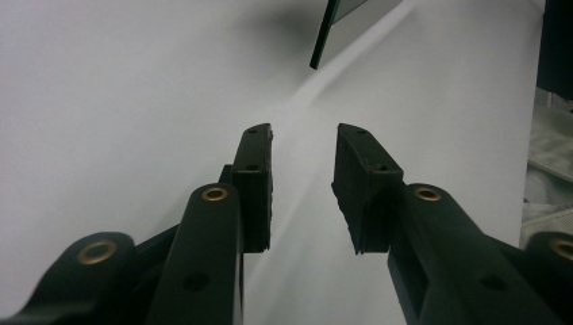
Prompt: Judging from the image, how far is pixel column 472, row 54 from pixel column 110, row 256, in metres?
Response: ~0.300 m

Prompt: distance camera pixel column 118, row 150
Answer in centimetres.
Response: It's roughly 14.5 cm from the lens.

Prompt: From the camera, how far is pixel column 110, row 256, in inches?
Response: Roughly 2.3 in from the viewpoint.

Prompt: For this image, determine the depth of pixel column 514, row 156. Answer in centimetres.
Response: 20.9 cm from the camera.

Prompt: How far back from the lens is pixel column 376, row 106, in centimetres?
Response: Its depth is about 19.8 cm.

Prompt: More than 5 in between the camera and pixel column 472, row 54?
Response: Yep.

